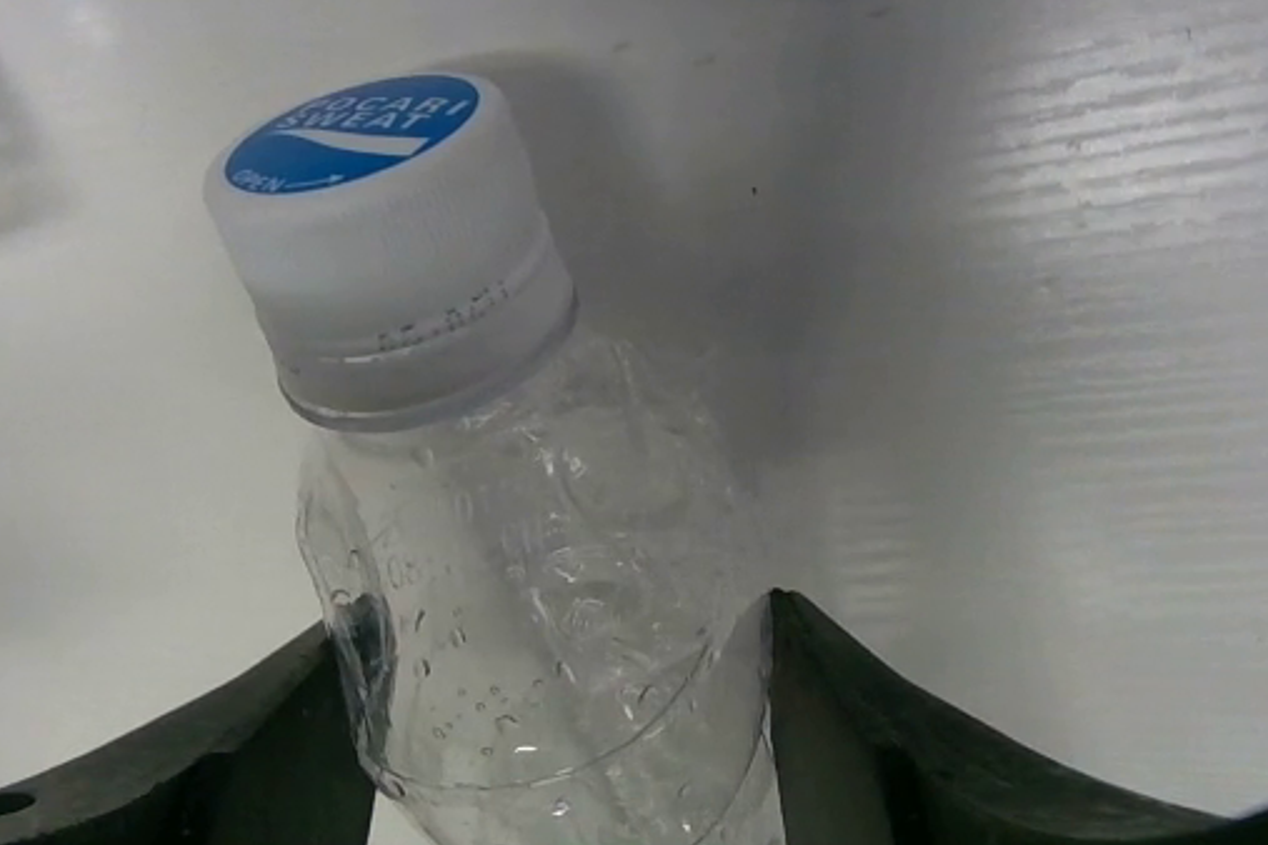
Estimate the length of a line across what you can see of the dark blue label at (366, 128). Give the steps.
Physical span ≈ 2.6 cm
Endpoints: (226, 175), (475, 92)
Span in pixels = √((475 − 226)² + (175 − 92)²) = 262 px
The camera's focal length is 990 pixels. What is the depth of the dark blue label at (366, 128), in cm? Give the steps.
Depth = focal length × physical span ÷ span in pixels = 990 × 2.6 ÷ 262 = 9.8 cm
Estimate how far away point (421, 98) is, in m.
0.102
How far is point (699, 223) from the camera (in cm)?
13.3
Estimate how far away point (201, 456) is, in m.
0.186
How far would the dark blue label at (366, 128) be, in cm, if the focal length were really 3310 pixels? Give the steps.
Depth = focal length × physical span ÷ span in pixels = 3310 × 2.6 ÷ 262 = 32.8 cm
